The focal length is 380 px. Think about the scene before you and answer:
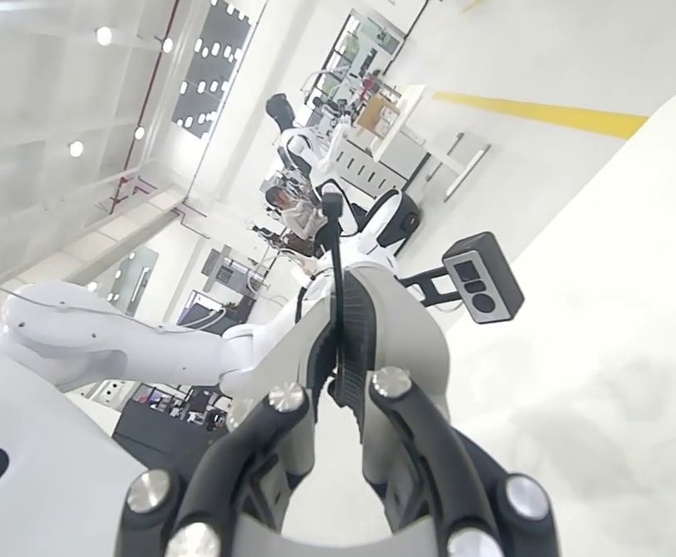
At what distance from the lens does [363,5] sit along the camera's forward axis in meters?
6.330

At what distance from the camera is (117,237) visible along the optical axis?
631.3cm

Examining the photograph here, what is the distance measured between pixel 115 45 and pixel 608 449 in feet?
23.068

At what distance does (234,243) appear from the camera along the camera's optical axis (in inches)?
277.49

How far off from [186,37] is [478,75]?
5077mm

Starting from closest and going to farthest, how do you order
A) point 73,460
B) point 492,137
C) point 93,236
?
point 73,460, point 492,137, point 93,236

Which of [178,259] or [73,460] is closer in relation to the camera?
[73,460]

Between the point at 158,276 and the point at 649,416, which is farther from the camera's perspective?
the point at 158,276

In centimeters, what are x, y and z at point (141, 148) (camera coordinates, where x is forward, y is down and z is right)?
(674.8, -231.0, -352.7)

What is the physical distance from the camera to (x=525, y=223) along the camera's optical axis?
1814mm

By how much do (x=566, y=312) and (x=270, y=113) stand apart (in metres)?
2.791

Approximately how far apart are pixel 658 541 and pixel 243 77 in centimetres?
746.0

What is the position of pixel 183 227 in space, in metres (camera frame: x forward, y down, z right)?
(6.858, -0.926, -2.846)

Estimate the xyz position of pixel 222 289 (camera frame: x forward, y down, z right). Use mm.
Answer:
(6676, 219, -2075)

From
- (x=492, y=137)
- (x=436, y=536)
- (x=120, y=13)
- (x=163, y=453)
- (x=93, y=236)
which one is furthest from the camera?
(x=93, y=236)

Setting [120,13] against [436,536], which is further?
[120,13]

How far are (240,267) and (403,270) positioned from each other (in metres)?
4.508

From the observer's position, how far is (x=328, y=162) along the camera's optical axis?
279.8 centimetres

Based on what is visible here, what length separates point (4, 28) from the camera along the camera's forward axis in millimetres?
4084

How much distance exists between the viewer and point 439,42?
539.8cm

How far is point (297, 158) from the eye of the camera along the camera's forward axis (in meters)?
2.815

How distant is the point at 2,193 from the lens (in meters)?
4.867

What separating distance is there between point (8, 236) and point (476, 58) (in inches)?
249.28
